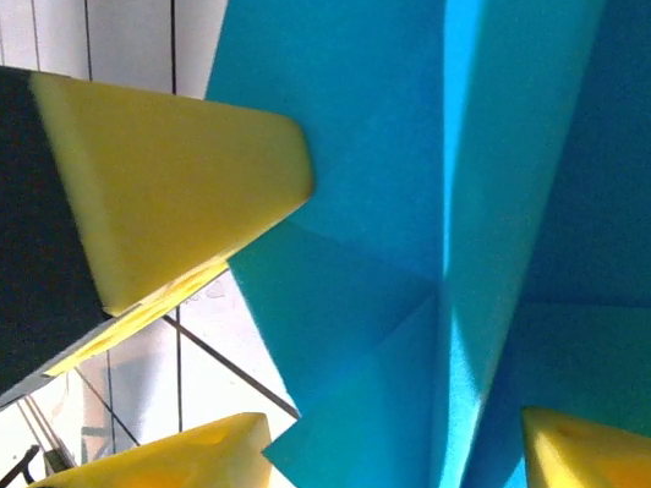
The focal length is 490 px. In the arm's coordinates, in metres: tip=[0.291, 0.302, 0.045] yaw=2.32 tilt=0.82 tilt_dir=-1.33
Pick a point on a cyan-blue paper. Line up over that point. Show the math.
Cyan-blue paper: at (421, 454)
Going straight down, the gripper lands at: (387, 435)
Offset right in the image ≈ 0.007 m
Offset up in the image ≈ -0.001 m
Image right, in the arm's axes = (cos(yaw), sin(yaw)) = (cos(2.32), sin(2.32)) = (-0.681, 0.732)
Image up, in the arm's axes = (-sin(yaw), cos(yaw)) = (-0.732, -0.681)
Move = offset right × image right + offset up × image up = 0.007 × (-0.681, 0.732) + (-0.001) × (-0.732, -0.681) = (-0.004, 0.006) m
New position = tip + move = (0.291, 0.302) + (-0.004, 0.006) = (0.287, 0.308) m
Distance to move = √((-0.004)² + 0.006²) = 0.007 m
Lined up to begin with (within 0.02 m)? 0.007 < 0.02, so yes
